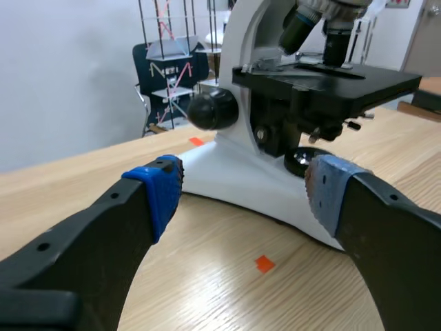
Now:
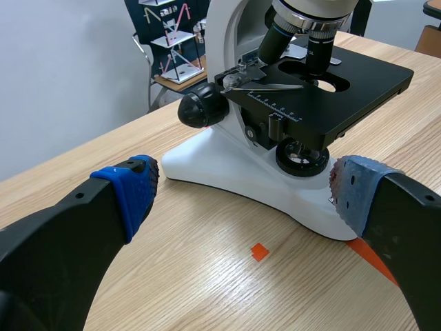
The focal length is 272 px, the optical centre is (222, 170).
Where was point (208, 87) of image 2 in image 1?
[219, 90]
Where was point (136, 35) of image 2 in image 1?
[138, 85]
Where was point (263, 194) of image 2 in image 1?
[269, 202]
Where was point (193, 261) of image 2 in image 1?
[188, 271]
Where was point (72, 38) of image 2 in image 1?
[77, 81]
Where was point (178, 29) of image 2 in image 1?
[179, 85]
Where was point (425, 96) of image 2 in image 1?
[414, 142]
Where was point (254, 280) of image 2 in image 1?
[259, 293]
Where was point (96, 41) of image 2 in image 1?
[99, 87]
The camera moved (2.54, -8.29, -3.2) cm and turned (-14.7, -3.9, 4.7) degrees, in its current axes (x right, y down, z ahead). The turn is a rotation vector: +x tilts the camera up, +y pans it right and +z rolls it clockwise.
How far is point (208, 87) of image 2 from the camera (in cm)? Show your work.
In image 1: (219, 90)
Lens distortion: small
With the camera's turn undone = (219, 90) rotated by (14.7, 3.9, -4.7) degrees = (228, 6)
Shift in y = 6 − 87 = -81 px
Pixels from centre = 6 − 170 = -164 px
Depth = (focal length × move down − pixels from centre × move ahead) / shift = (272 × (-8.29) − (-164) × (-3.2)) / (-81) = (-2254.88 − 524.8) / (-81) = -2779.68 / (-81) = 34.3 cm
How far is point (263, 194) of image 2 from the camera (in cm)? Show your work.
In image 1: (269, 202)
Lens distortion: small
With the camera's turn undone = (269, 202) rotated by (14.7, 3.9, -4.7) degrees = (288, 127)
Shift in y = 127 − 194 = -67 px
Pixels from centre = 127 − 170 = -43 px
Depth = (focal length × move down − pixels from centre × move ahead) / shift = (272 × (-8.29) − (-43) × (-3.2)) / (-67) = (-2254.88 − 137.6) / (-67) = -2392.48 / (-67) = 35.7 cm
